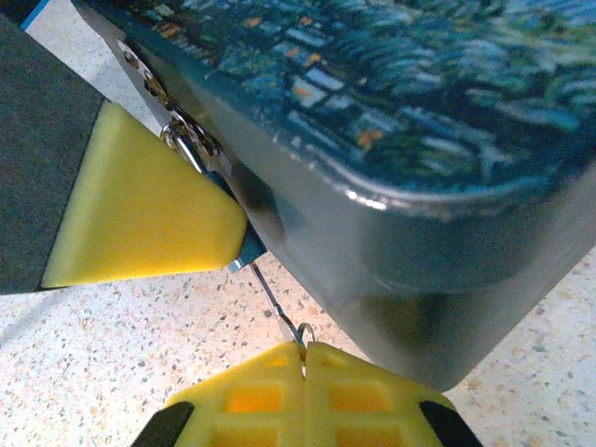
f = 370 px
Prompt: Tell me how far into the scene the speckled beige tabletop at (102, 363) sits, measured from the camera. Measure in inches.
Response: 7.3 inches

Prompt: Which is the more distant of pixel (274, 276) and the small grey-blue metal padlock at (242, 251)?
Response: Pixel (274, 276)

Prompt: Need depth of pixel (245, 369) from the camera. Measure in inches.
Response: 3.0 inches

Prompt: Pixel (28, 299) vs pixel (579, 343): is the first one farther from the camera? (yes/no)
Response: Yes

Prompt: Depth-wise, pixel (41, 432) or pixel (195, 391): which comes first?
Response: Pixel (195, 391)

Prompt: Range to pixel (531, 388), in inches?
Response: 4.3 inches

